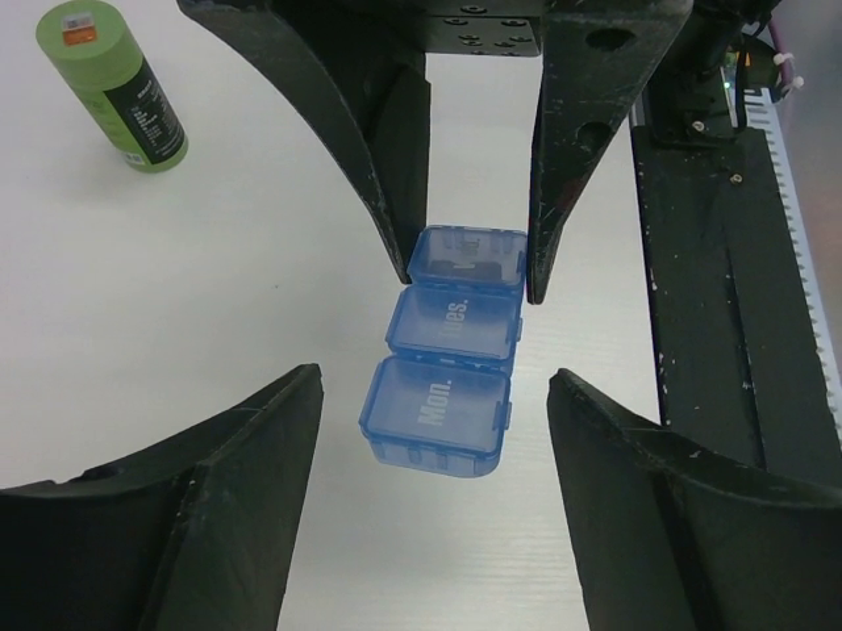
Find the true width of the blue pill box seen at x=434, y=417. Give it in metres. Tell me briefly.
In reality, the blue pill box seen at x=434, y=417 is 0.040 m wide.

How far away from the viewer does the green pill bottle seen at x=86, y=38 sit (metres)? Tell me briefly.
The green pill bottle seen at x=86, y=38 appears at a camera distance of 0.299 m.

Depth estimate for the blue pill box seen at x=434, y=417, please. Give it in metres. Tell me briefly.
In camera coordinates, the blue pill box seen at x=434, y=417 has a depth of 0.140 m.

